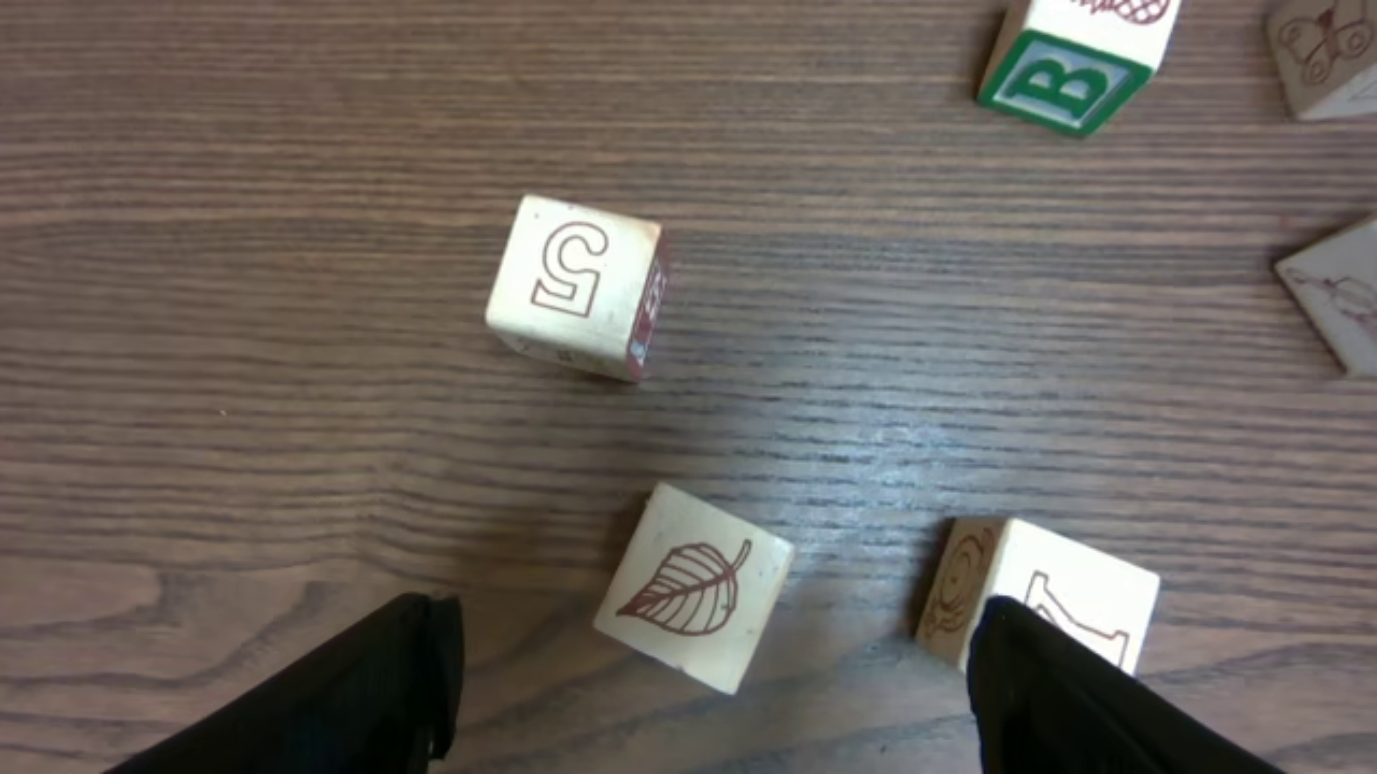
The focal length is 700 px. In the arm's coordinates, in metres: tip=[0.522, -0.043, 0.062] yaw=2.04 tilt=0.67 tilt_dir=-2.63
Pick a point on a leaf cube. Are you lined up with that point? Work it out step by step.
Leaf cube: pixel (693, 585)
Going straight down, the gripper lands at: (693, 609)
Gap right in the picture ≈ 0.001 m
Gap up in the picture ≈ 0.004 m
Picture right, in the arm's axes = (cos(yaw), sin(yaw)) = (cos(2.04), sin(2.04)) = (-0.452, 0.892)
Picture up, in the arm's axes = (-sin(yaw), cos(yaw)) = (-0.892, -0.452)
Move = gap right * picture right + gap up * picture up = 0.001 * (-0.452, 0.892) + 0.004 * (-0.892, -0.452) = (-0.004, -0.001) m
Target = tip + move = (0.522, -0.043) + (-0.004, -0.001) = (0.518, -0.044) m
Distance to move = sqrt((-0.004)^2 + (-0.001)^2) = 0.004 m
Lined up (within 0.02 m)? 0.004 < 0.02, so yes
